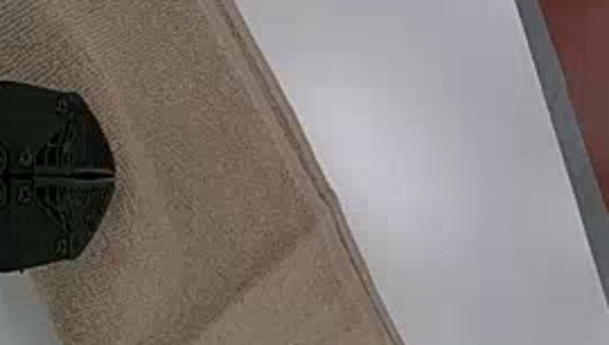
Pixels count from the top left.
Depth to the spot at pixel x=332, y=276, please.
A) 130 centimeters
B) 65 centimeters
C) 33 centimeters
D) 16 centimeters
C
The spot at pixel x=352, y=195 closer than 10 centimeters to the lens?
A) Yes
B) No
B
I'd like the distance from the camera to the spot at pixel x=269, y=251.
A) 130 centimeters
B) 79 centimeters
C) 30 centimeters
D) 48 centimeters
C
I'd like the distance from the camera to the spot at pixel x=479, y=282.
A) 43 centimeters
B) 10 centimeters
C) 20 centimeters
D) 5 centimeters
A
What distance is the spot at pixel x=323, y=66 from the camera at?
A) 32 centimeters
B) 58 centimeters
A
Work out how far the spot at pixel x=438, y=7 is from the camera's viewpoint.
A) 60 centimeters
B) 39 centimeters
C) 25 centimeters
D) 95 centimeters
B
